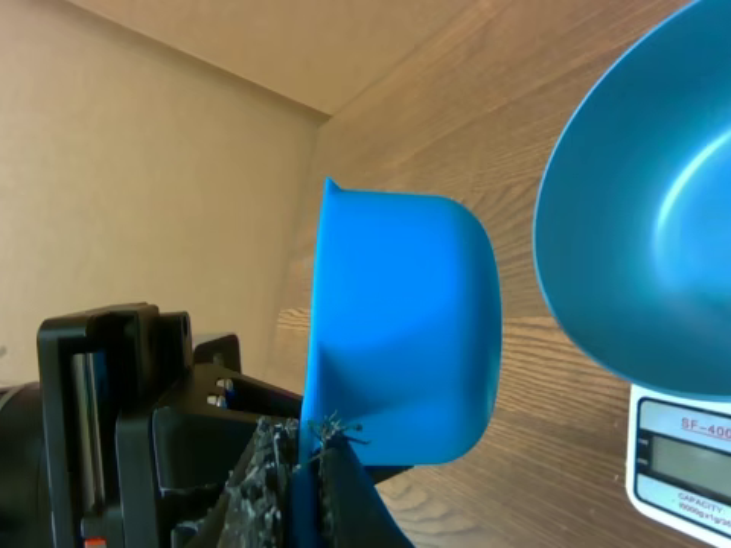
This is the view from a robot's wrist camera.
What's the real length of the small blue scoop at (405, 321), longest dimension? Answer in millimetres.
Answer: 69
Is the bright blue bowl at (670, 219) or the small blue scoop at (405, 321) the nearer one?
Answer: small blue scoop
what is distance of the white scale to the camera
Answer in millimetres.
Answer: 235
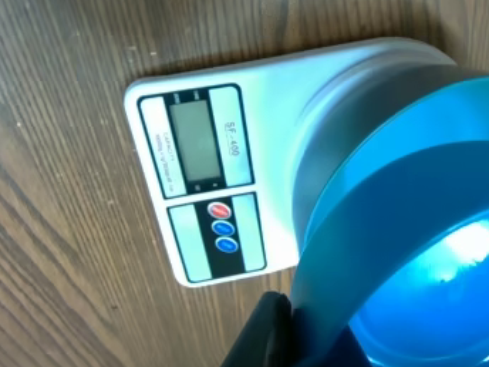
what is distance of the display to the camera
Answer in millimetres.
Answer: 263
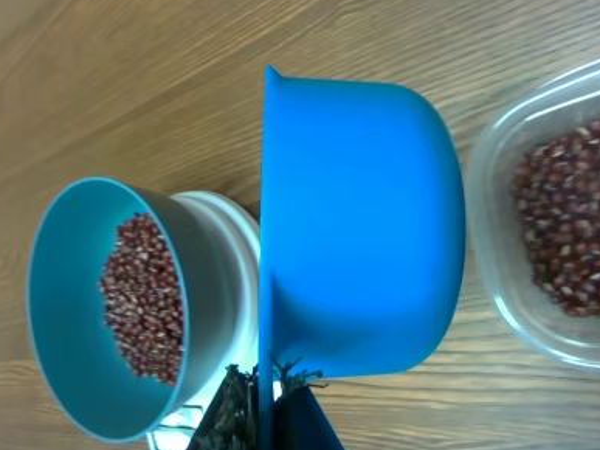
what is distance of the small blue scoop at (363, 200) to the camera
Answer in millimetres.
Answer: 98
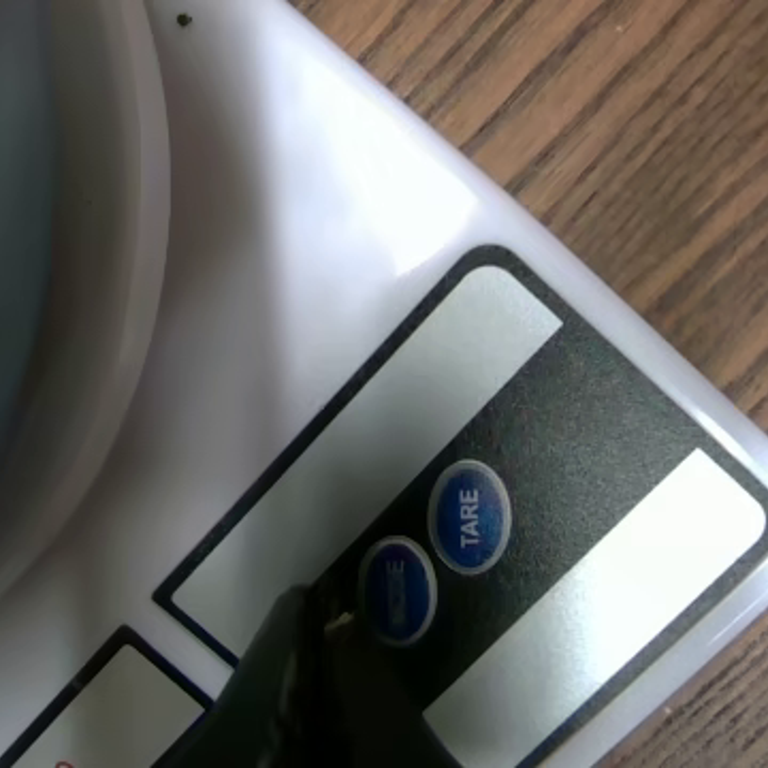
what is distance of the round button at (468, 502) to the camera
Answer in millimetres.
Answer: 94
